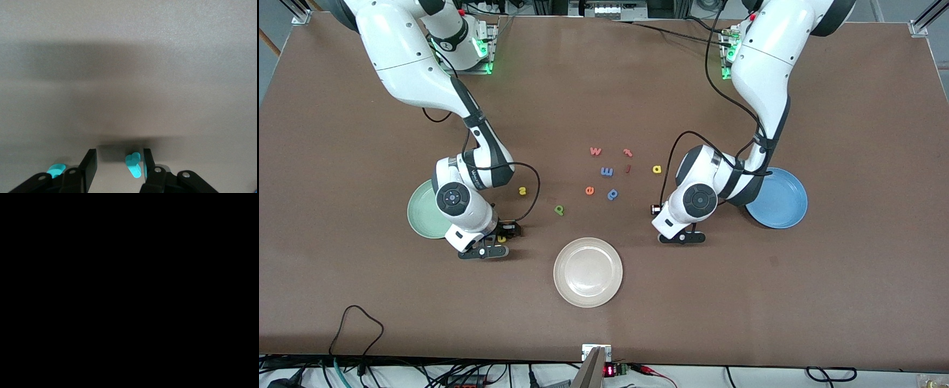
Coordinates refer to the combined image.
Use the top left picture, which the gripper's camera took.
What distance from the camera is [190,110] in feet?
0.493

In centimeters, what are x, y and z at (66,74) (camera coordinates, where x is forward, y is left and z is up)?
(13.9, 5.6, 2.1)

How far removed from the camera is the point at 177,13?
12.3cm

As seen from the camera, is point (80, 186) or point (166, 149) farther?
point (166, 149)

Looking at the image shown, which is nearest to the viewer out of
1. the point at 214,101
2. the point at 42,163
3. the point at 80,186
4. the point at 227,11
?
the point at 80,186

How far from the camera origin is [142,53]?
13.3cm

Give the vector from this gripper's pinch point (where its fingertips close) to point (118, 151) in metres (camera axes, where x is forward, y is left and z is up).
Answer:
(0.001, 0.001, 0.006)

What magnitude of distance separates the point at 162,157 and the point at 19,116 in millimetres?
151

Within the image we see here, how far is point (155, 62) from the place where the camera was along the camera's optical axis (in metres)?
0.136

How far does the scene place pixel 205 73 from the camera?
0.455 feet

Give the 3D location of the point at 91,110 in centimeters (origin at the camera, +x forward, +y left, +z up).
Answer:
(15.0, 3.7, -1.2)

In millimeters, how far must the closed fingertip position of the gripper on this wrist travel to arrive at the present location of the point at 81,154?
42

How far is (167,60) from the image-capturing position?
13.5 centimetres

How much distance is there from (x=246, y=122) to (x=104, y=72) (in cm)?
14.9

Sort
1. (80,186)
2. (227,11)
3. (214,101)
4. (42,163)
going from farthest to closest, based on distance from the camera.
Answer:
(42,163)
(214,101)
(227,11)
(80,186)

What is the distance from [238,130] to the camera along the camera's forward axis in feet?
0.517

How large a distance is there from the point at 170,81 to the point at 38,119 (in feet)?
0.433

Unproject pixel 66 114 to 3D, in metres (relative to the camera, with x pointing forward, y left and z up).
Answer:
(0.151, 0.061, -0.015)

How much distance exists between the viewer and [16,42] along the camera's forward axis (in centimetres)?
13.0

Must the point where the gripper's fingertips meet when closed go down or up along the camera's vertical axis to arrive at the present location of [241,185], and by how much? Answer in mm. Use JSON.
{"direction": "down", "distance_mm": 40}

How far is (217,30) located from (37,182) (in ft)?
0.575

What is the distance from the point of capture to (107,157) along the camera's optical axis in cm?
16.7

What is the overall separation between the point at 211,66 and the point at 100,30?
0.331ft

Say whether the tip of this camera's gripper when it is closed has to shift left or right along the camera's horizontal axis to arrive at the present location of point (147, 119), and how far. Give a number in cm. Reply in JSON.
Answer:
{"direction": "right", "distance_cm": 2.7}

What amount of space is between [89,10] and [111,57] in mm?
40

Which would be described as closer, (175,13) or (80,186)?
(80,186)

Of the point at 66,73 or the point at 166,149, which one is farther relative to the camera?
the point at 166,149
